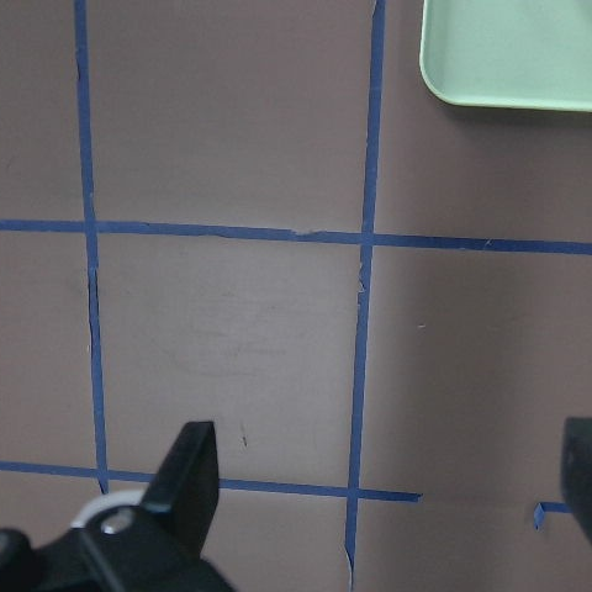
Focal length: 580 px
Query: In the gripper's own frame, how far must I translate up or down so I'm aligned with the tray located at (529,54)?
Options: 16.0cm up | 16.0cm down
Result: 16.0cm up
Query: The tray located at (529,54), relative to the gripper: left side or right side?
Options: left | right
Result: right
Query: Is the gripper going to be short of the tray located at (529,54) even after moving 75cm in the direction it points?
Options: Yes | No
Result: No
